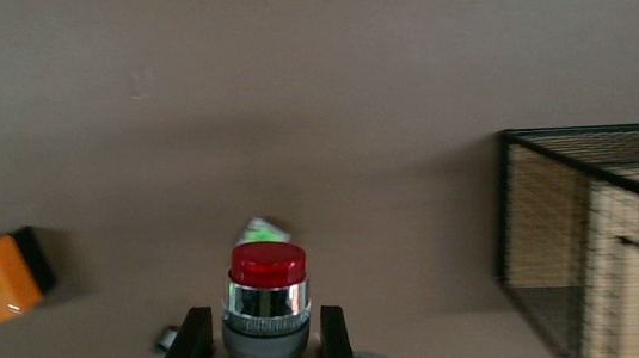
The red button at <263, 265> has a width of 2.2 cm.
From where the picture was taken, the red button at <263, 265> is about 13.6 cm away.
